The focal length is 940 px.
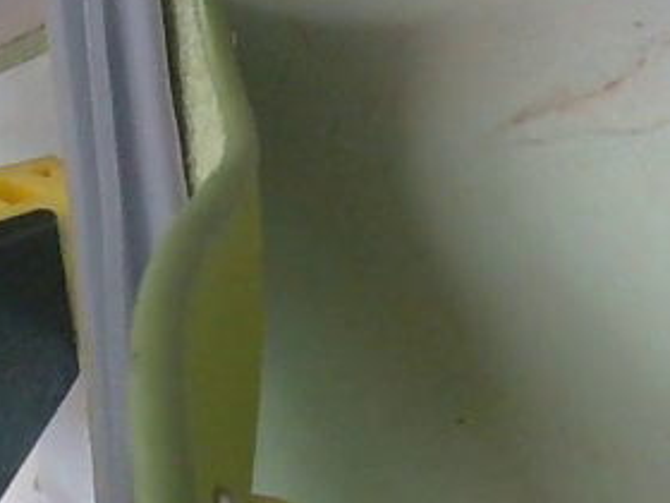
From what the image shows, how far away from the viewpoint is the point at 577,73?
0.312 feet

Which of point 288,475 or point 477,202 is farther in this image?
point 288,475

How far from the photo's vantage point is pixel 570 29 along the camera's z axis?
0.10 metres

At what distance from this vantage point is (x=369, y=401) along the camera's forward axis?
0.13m

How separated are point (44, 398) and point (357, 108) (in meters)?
0.08

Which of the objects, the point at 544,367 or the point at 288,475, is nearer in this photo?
the point at 544,367

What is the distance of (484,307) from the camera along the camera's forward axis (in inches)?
4.33

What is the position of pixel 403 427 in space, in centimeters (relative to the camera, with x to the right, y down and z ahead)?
(0.8, 2.3, 12.5)

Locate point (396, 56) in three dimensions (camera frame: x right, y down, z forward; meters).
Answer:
(0.007, -0.023, 0.114)

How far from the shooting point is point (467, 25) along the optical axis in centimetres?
10.4

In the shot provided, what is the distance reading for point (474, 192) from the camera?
108 mm

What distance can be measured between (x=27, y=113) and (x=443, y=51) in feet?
0.38

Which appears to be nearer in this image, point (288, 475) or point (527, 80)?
point (527, 80)

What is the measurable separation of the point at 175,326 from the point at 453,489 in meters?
0.07

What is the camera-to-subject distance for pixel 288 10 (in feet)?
0.42

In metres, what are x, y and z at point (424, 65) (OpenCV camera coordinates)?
(0.010, -0.022, 0.110)

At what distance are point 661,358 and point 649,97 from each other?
2.5cm

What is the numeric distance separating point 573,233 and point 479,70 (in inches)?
0.80

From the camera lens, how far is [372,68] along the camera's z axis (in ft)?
0.39

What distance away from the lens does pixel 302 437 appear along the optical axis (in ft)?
0.47

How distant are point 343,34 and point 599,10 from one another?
0.122ft
